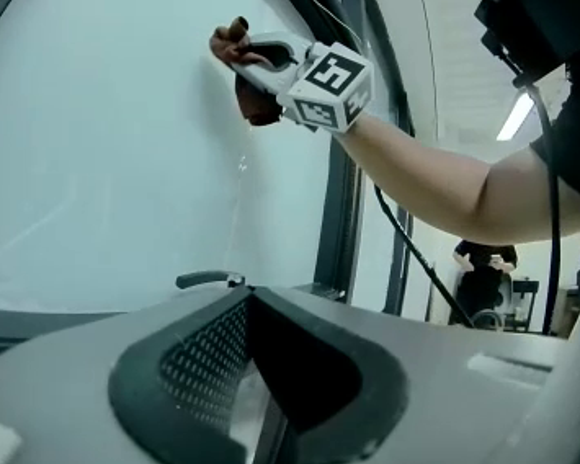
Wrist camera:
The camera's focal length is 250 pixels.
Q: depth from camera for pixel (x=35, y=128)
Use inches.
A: approximately 6.1 inches
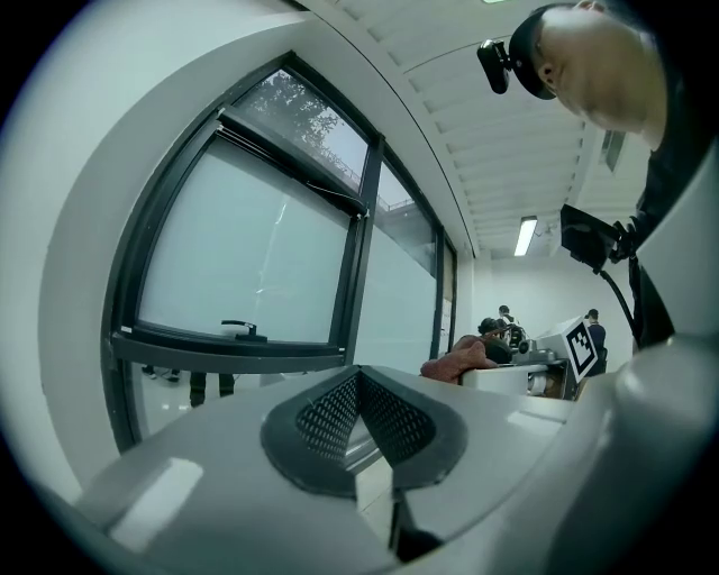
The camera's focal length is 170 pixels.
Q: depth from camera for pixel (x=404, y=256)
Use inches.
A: approximately 60.3 inches
